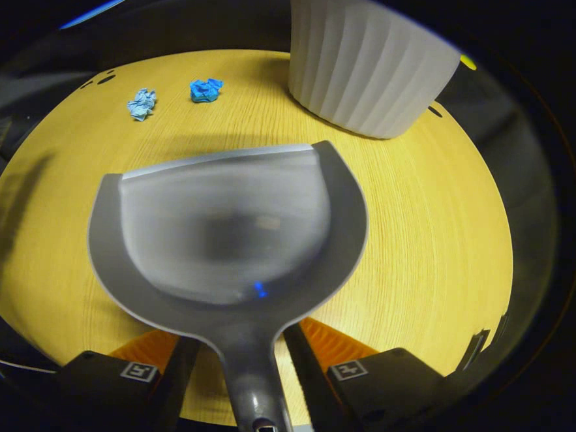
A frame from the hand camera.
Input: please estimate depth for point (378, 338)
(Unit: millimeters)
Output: Approximately 132 millimeters.
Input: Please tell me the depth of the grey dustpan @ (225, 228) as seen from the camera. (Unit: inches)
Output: Estimated at 5.6 inches.
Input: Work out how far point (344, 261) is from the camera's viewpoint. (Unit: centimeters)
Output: 12.3 centimeters.
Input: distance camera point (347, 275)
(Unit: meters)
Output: 0.109 meters.
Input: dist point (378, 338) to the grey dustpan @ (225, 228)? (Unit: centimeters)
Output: Estimated: 16.1 centimeters.
